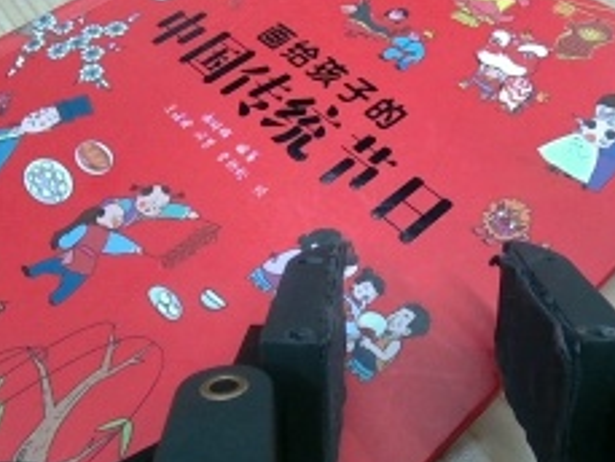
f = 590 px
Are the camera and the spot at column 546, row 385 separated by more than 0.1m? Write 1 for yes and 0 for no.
0
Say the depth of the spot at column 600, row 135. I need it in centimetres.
13cm
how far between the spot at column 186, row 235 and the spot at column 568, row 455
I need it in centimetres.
9cm
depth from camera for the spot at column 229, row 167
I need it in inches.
6in
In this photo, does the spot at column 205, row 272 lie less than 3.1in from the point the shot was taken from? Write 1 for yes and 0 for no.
0
